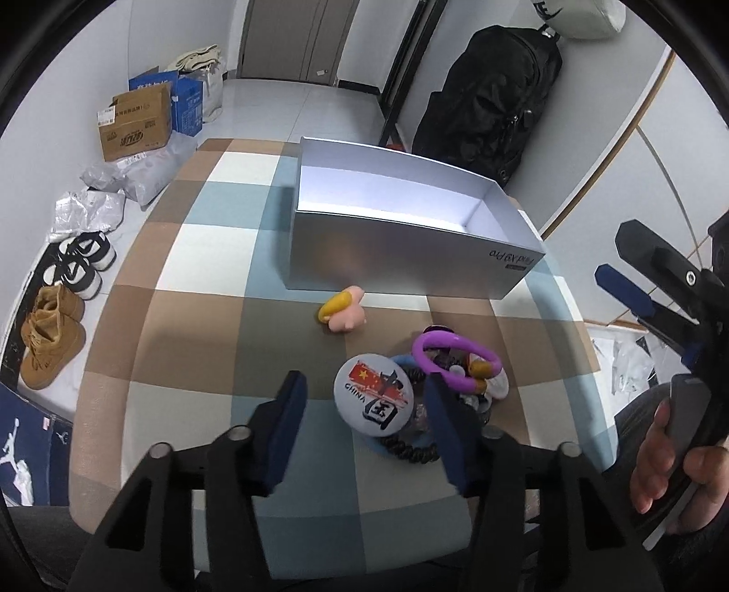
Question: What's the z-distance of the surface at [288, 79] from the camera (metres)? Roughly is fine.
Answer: 1.67 m

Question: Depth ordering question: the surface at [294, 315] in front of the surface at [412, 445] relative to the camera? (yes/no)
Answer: no

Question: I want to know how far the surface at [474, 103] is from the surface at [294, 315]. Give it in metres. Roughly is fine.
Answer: 0.49 m

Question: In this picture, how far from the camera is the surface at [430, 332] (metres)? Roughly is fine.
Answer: 0.16 m

